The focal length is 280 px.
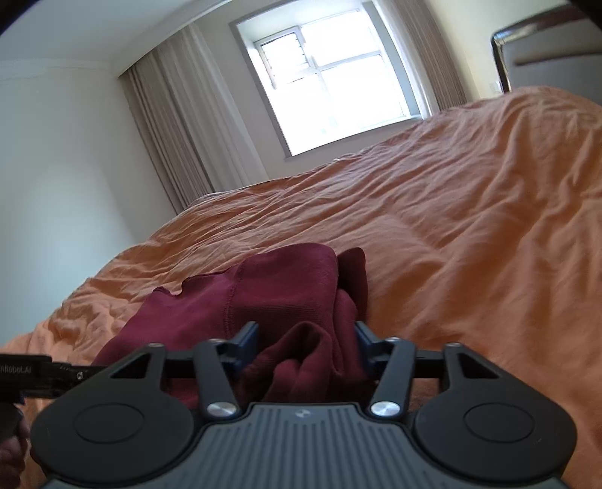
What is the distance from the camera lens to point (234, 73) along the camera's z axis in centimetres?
227.0

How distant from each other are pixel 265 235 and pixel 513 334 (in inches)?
14.89

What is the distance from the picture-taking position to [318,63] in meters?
2.46

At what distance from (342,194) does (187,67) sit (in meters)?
2.81

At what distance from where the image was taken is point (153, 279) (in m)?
0.52

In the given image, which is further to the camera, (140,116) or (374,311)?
(140,116)

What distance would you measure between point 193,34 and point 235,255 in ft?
9.78

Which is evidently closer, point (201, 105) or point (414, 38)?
point (414, 38)

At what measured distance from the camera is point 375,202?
39.7cm

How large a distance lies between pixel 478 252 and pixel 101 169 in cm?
270.7

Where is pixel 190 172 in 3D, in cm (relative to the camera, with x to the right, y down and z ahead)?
(-121.6, -94.8, 268.1)

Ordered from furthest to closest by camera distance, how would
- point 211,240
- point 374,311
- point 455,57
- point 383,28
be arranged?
1. point 383,28
2. point 455,57
3. point 211,240
4. point 374,311

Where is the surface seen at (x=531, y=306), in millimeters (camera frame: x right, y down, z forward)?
(132, 26, 122)

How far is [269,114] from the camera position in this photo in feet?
8.09

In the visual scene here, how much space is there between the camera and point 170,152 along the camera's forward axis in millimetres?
2580

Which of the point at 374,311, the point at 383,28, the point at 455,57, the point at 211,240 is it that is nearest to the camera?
the point at 374,311

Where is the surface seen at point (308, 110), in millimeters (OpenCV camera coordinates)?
(35, -1579, 2612)

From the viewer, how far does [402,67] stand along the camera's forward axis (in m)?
2.25

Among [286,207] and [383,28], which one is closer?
[286,207]

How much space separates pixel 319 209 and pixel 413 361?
39.7 centimetres

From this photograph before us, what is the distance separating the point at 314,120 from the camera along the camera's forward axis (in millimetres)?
2657

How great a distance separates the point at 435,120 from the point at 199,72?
2.59 m

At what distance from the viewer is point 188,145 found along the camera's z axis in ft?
8.39
